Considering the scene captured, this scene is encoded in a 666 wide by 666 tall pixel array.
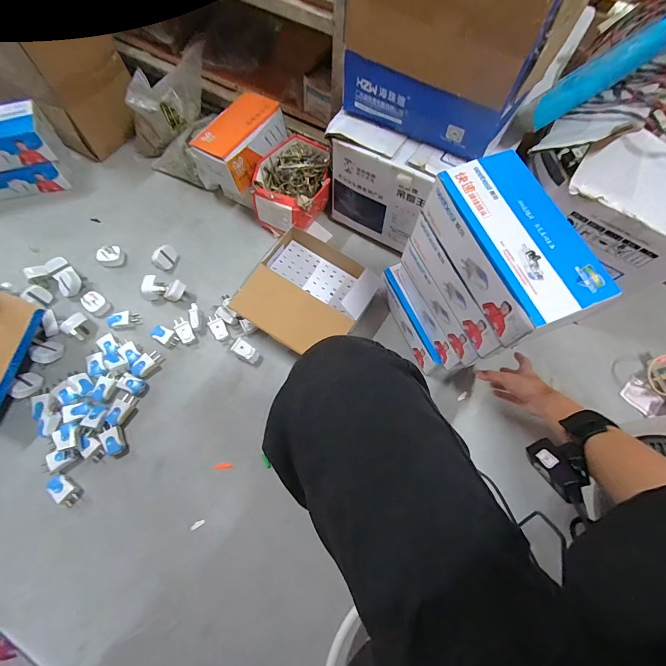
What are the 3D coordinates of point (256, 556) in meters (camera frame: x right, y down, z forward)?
(-0.123, 0.360, 0.554)

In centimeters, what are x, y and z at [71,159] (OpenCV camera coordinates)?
(-63.8, -42.2, 83.9)

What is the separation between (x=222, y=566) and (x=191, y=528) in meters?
0.08

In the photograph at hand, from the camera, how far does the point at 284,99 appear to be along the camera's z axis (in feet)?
2.53

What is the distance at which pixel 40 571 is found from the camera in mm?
549

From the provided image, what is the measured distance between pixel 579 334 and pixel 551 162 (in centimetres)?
36.8

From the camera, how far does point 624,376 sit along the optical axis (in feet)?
2.31

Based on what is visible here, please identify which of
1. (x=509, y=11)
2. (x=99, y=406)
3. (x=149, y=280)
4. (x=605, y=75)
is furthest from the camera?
(x=149, y=280)

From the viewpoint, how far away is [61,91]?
69.1 centimetres

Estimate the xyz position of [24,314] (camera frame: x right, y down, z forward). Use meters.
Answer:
(-0.546, -0.033, 0.609)

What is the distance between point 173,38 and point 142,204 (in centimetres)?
37.7

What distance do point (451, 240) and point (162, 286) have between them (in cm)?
58.0

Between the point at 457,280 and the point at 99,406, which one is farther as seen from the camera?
the point at 99,406

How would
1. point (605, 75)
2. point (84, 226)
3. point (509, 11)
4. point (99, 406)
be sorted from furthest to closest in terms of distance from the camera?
point (84, 226), point (99, 406), point (605, 75), point (509, 11)

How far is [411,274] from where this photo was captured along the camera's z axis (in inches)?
23.58

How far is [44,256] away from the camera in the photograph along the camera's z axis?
752mm

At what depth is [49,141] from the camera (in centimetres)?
79.5

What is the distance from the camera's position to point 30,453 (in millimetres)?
605

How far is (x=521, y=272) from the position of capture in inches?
14.70

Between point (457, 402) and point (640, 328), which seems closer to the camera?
point (457, 402)

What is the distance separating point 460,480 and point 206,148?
2.360 feet

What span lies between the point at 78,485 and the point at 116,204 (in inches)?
24.11

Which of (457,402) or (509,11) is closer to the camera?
(509,11)
